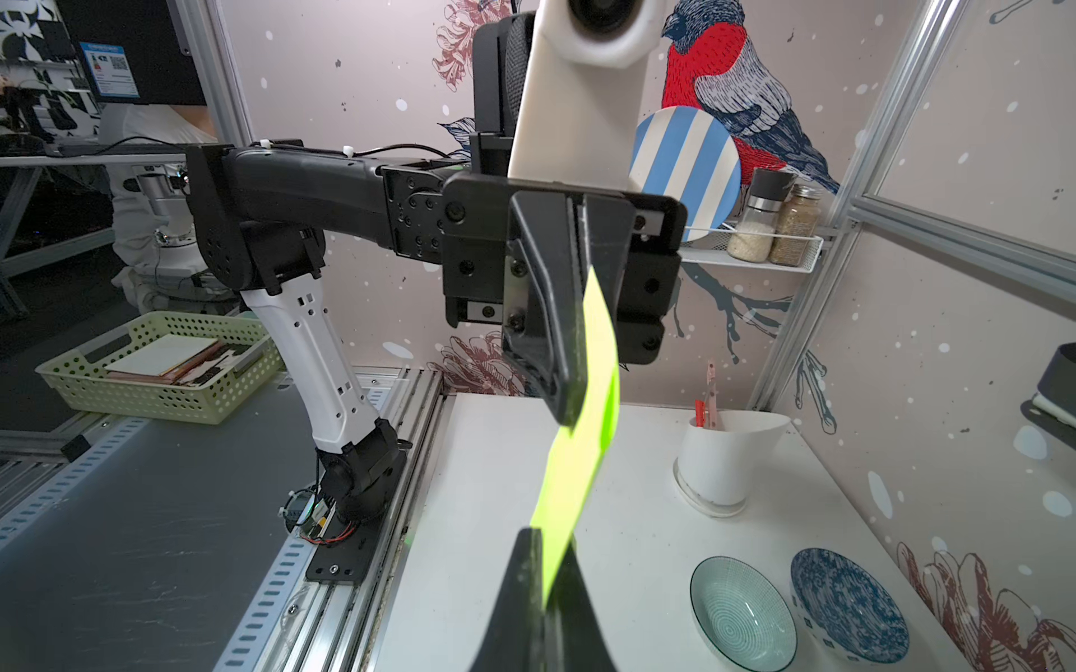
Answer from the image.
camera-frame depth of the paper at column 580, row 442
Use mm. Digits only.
86
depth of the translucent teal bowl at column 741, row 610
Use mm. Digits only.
457
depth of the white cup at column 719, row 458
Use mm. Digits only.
541
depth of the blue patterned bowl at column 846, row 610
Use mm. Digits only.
481
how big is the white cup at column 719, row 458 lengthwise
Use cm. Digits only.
16.4
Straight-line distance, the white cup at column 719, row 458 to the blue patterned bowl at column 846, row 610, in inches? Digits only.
8.6
